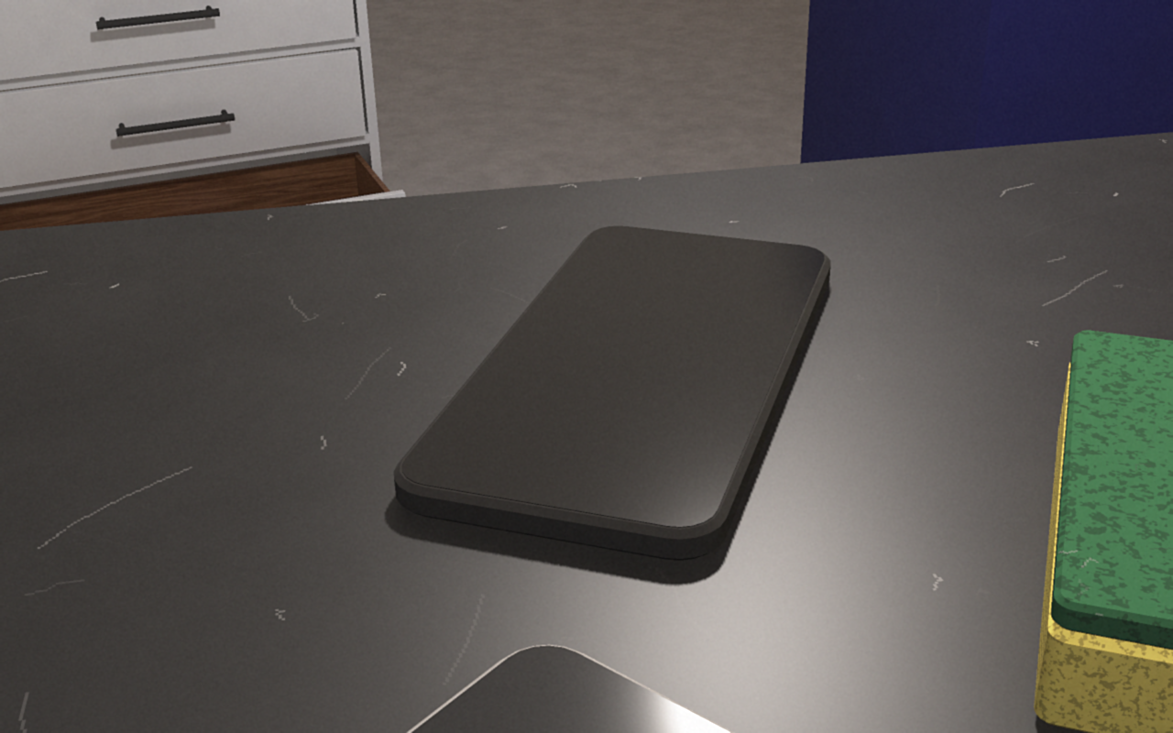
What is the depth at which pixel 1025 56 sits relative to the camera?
58.88 inches

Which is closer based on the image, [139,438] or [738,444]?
[738,444]

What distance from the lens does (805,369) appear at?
1.186ft

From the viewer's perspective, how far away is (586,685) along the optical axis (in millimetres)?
243

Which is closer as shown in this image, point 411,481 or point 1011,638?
point 1011,638

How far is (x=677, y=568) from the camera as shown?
0.286 metres

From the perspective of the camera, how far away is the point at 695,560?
0.946 ft

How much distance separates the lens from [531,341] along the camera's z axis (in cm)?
36.1

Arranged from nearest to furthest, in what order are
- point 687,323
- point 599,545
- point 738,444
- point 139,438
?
point 599,545 < point 738,444 < point 139,438 < point 687,323

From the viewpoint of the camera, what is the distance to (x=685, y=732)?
9.13 inches

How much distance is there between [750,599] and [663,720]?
0.158 ft

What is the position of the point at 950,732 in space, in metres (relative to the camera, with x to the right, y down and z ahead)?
(0.064, 0.065, 0.242)

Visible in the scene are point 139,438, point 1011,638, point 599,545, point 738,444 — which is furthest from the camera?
point 139,438

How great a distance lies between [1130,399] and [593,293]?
151 mm

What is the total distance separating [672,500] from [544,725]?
0.072 meters

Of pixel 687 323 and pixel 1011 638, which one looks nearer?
pixel 1011 638

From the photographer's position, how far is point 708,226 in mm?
449

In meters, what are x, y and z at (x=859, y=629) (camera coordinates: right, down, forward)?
(0.053, 0.051, 0.268)

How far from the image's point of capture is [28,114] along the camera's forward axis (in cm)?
190.5

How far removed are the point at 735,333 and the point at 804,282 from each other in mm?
39

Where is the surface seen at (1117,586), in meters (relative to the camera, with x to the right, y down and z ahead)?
(0.090, 0.037, 0.233)

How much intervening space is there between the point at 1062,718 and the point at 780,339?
0.464 ft
